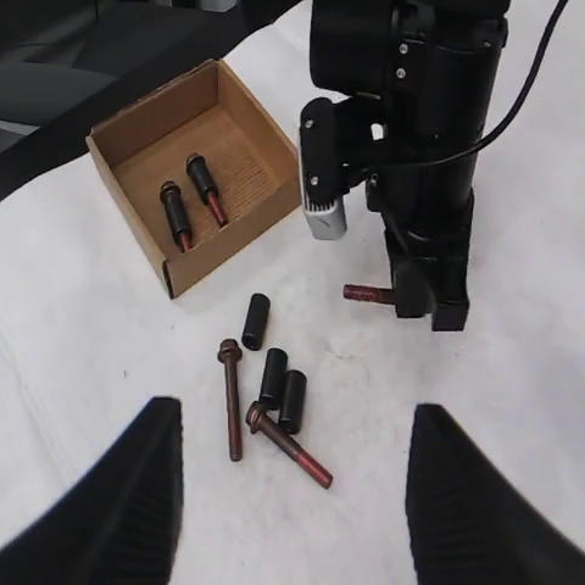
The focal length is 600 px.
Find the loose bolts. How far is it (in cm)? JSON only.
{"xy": [232, 400], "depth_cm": 39.3}
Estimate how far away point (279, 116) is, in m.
0.565
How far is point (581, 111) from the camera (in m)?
0.555
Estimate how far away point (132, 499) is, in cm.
8.5
